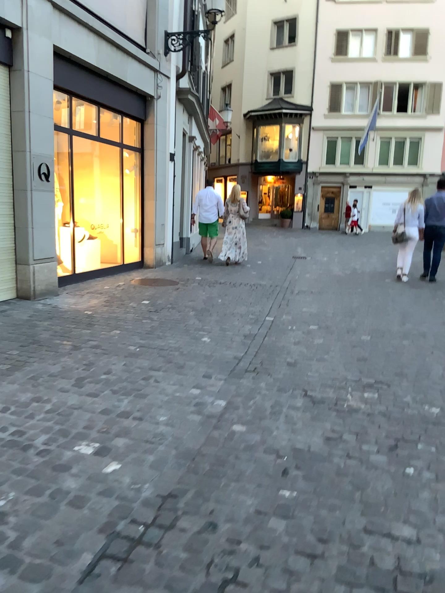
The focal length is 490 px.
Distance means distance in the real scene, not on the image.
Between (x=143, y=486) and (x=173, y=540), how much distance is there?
40 cm

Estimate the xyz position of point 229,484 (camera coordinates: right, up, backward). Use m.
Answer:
(0.04, -0.92, -2.33)

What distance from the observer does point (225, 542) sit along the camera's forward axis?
1.93 meters

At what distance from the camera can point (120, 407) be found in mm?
3135

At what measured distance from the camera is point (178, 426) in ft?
9.61

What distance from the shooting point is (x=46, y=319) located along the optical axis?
16.2 feet

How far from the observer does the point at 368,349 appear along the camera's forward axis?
14.4 feet

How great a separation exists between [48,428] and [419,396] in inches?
95.5

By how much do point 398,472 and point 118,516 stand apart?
1.36 m

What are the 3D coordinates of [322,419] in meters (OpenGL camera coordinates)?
(0.62, -0.80, -3.03)

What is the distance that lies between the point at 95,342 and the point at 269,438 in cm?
215

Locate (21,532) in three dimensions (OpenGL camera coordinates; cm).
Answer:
(-80, -96, -195)

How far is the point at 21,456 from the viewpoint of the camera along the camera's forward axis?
2.50m

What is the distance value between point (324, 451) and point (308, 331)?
7.93 ft

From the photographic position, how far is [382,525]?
6.63ft

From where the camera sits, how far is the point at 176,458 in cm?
256

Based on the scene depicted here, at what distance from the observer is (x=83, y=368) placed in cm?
377
